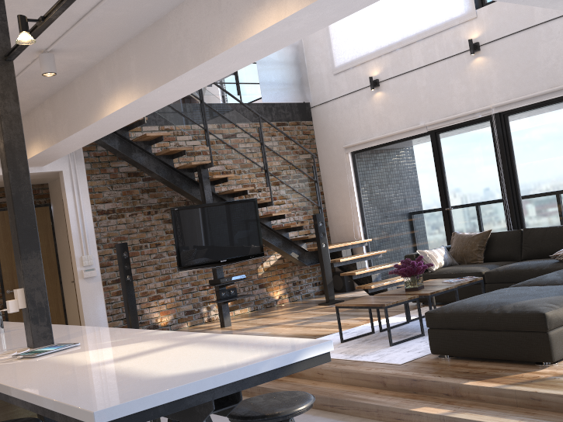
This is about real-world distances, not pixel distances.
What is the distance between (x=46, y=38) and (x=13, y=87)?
5.34 ft

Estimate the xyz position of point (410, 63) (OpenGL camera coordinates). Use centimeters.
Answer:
(169, 194, -894)

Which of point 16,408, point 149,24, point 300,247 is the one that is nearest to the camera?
point 16,408

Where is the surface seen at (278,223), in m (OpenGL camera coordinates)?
(-0.04, -0.18, -10.06)

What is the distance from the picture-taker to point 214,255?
8297 mm

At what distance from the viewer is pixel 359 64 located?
382 inches

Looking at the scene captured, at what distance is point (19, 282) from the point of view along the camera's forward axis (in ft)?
11.3

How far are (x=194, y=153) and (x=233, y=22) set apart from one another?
5327 millimetres

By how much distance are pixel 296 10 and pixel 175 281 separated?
5.89 m

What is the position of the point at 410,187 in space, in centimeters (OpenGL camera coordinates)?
(175, 32, -927)

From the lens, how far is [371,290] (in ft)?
29.0

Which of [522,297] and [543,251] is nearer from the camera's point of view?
[522,297]

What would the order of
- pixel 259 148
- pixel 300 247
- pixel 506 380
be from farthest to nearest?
pixel 300 247
pixel 259 148
pixel 506 380

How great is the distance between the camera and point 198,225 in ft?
26.9

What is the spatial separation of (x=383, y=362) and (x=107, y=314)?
4432 millimetres

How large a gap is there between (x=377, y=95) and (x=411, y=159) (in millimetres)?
1037

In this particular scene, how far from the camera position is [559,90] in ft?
23.9

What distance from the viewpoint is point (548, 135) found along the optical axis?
7.54m

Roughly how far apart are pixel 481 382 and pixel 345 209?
6.29 meters

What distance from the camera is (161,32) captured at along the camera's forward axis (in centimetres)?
483

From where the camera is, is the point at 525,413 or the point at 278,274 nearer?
the point at 525,413

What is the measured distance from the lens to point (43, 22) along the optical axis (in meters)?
2.98

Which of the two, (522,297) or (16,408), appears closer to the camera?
(16,408)
